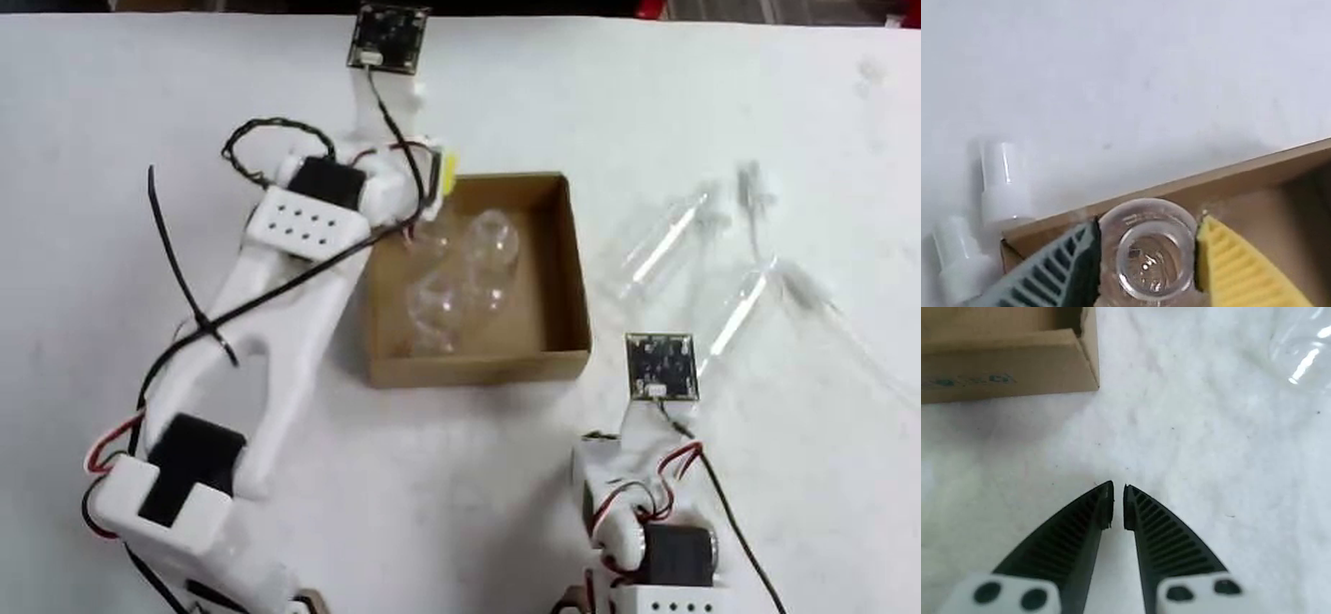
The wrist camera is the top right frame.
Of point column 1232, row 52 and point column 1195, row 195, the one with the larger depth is point column 1232, row 52.
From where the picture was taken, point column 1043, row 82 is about 23.6 centimeters away.
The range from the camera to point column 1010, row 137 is 22.9 centimeters.
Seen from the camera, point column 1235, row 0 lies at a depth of 25.4 centimeters.
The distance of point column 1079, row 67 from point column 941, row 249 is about 10.4 centimeters.
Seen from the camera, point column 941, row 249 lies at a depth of 20.6 centimeters.
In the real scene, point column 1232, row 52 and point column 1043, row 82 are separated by 9.8 centimeters, point to point.
